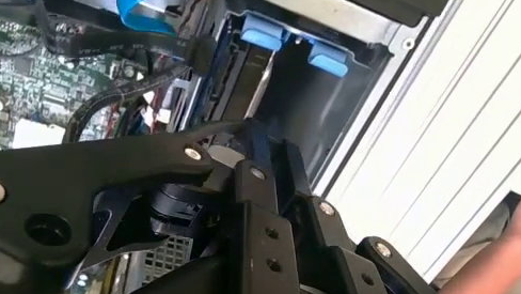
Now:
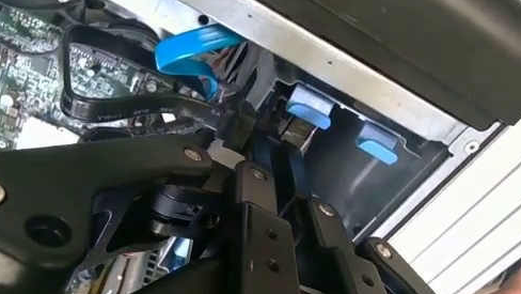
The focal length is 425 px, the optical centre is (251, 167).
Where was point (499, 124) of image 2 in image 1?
[427, 18]
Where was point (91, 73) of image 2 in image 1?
[71, 66]
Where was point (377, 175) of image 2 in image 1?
[340, 101]
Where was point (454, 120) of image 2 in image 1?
[387, 20]
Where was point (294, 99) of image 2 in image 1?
[245, 28]
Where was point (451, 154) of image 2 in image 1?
[392, 54]
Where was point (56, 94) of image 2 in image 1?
[41, 93]
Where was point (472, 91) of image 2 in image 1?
out of view
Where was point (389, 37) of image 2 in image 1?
out of view
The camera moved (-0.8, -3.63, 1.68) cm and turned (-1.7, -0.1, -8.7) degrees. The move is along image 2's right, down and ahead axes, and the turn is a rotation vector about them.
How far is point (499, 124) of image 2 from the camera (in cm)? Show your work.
Same point in image 1: (427, 18)
Lens distortion: small
Corrected for the turn = (427, 18) rotated by (1.7, 0.1, 8.7) degrees = (451, 32)
Disparity in y = 32 - 124 = -92 px
Pixels from centre = 32 - 167 = -135 px
Depth = (focal length * move down - pixels from centre * move ahead) / disparity = (425 * (-3.63) - (-135) * 1.68) / (-92) = (-1542.75 - (-226.8)) / (-92) = -1315.95 / (-92) = 14.3 cm
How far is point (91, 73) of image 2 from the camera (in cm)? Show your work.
Same point in image 1: (71, 66)
Lens distortion: small
Corrected for the turn = (71, 66) rotated by (1.7, 0.1, 8.7) degrees = (89, 26)
Disparity in y = 26 - 73 = -47 px
Pixels from centre = 26 - 167 = -141 px
Depth = (focal length * move down - pixels from centre * move ahead) / disparity = (425 * (-3.63) - (-141) * 1.68) / (-47) = (-1542.75 - (-236.88)) / (-47) = -1305.87 / (-47) = 27.8 cm
